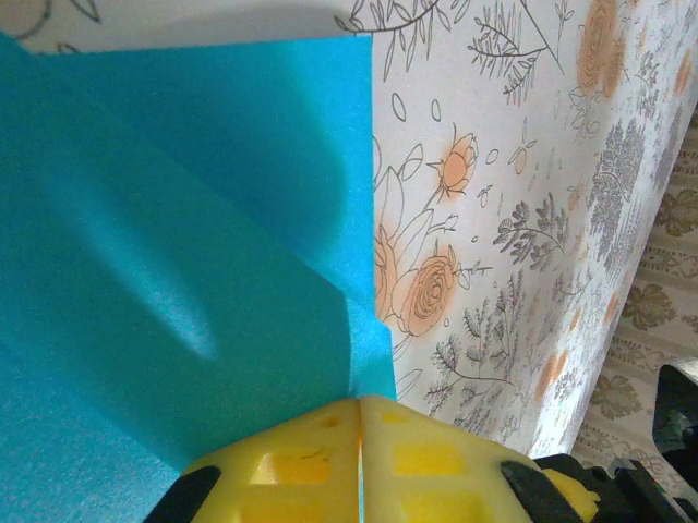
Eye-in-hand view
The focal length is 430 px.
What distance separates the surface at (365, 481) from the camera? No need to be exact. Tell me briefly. Around 61mm.
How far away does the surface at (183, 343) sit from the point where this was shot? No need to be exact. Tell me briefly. Close to 63mm.
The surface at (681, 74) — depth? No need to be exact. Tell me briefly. Close to 381mm.
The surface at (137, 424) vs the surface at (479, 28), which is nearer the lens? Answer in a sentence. The nearer one is the surface at (137, 424).
